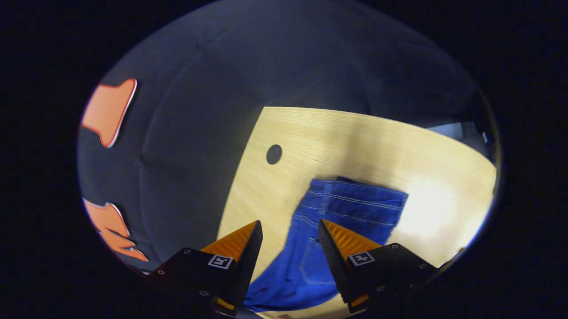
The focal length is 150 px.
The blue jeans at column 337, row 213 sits 0.217 m from the camera.
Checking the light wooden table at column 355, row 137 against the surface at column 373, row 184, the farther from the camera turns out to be the light wooden table at column 355, row 137.
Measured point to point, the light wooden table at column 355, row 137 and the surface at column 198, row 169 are 0.410 m apart.
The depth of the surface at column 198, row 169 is 0.357 m.
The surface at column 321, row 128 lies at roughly 0.306 m from the camera.
